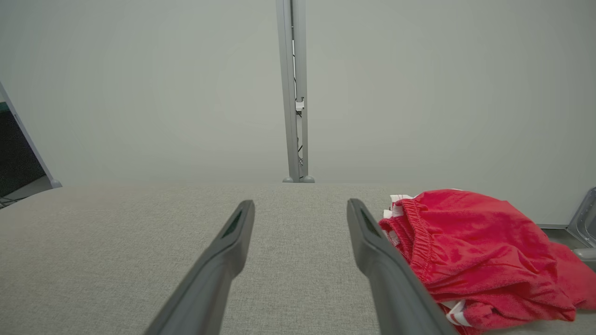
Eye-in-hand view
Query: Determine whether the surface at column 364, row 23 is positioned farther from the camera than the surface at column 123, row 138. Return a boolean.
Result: false
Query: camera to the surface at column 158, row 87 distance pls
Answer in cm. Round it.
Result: 69 cm
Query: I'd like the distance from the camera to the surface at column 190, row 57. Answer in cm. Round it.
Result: 64 cm
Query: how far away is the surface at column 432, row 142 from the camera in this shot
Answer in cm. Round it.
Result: 67 cm
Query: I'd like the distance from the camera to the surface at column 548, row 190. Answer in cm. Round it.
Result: 69 cm
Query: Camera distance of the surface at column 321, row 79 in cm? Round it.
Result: 64 cm
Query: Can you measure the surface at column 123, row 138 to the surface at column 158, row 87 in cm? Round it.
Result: 23 cm
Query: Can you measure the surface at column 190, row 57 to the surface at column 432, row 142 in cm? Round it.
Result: 75 cm
